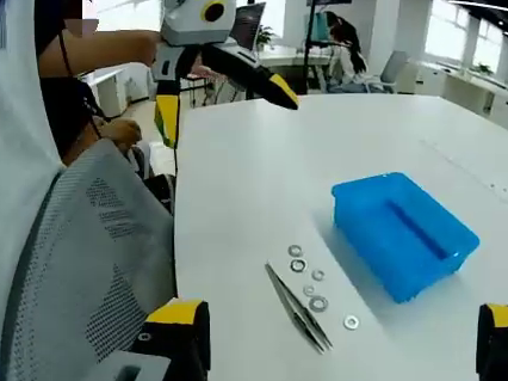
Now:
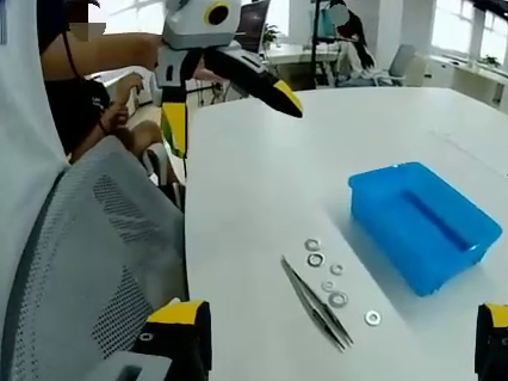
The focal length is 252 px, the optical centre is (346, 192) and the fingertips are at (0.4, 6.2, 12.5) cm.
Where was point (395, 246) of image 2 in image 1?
[375, 254]
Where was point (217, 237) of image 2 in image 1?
[205, 241]
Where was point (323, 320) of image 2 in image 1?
[303, 323]
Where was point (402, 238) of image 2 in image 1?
[381, 247]
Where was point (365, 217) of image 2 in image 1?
[347, 226]
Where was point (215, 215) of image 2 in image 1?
[206, 217]
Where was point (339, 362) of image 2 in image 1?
[319, 365]
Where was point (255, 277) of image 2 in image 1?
[241, 281]
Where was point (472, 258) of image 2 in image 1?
[450, 267]
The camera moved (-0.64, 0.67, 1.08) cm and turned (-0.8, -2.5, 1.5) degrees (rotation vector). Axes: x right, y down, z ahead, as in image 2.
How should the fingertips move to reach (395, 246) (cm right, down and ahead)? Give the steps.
Same point in image 1: (375, 254)
Lens distortion: small
Corrected for the turn = (375, 254) rotated by (0.8, 2.5, -1.5) degrees = (388, 250)
Disparity in x = 388 − 395 = -7 px, too small to triangulate
Estimated depth ≈ 26.0 cm
Right of the camera = (x − centre x) × depth ÷ focal length = (395 − 346) × 26.0 ÷ 252 = 5.1 cm
Down from the camera = (y − centre y) × depth ÷ focal length = (246 − 192) × 26.0 ÷ 252 = 5.6 cm
Offset = (right, down, depth) − fingertips = (5.1, 5.6, 26.0) − (0.4, 6.2, 12.5) = (4.7, -0.6, 13.5) cm
Between the fingers? no
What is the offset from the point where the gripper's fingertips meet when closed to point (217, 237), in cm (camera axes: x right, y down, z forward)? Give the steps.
Same point in image 1: (205, 241)
Lens distortion: too large to triangulate
Estimated depth ≈ 28.4 cm
Right of the camera ≈ -16.2 cm
Down from the camera ≈ 5.6 cm
Offset = (right, down, depth) − fingertips = (-16.2, 5.6, 28.4) − (0.4, 6.2, 12.5) = (-16.6, -0.6, 15.9) cm
Between the fingers? no
